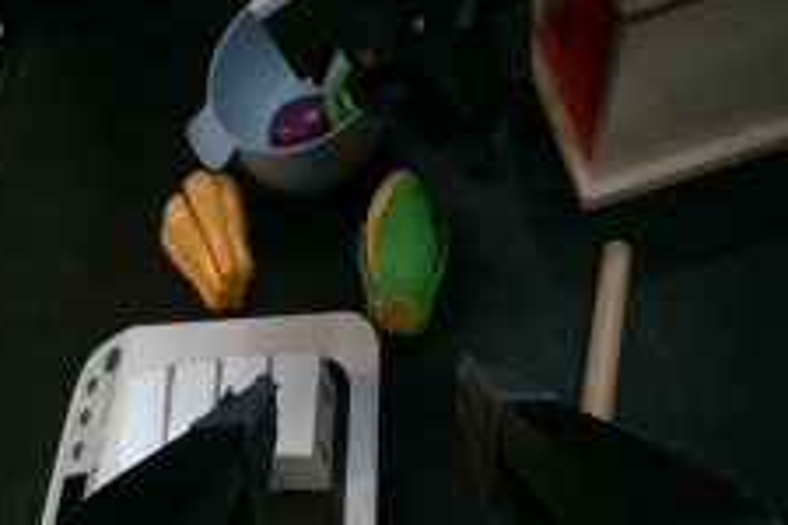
Q1. In this image, is the orange ridged toy vegetable narrower than 3 centimetres? Return JSON.
A1. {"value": false}

Q2. Quick one: the white toy keyboard or the orange ridged toy vegetable, which is farther out from the camera? Return JSON.
A2. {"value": "orange ridged toy vegetable"}

Q3. Identify the one closer to the camera: the red-and-white box or the blue bowl. Return JSON.
A3. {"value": "red-and-white box"}

